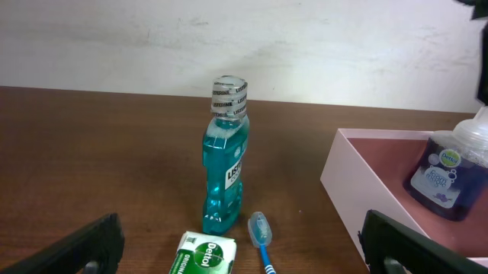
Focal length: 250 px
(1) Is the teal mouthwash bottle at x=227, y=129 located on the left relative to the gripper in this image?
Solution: yes
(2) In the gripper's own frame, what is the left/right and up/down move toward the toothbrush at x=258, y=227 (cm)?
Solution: right: 1.5 cm; down: 13.9 cm
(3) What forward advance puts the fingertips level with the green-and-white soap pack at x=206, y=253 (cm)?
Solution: 8.7 cm
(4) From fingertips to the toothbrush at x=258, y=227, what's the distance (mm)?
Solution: 193 mm
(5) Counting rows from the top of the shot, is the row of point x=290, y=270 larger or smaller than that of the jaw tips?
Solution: larger
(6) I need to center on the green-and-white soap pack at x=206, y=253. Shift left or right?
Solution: left
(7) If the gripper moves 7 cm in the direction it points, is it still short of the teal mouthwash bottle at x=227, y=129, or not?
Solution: yes
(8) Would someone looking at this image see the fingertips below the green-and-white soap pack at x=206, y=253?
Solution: no
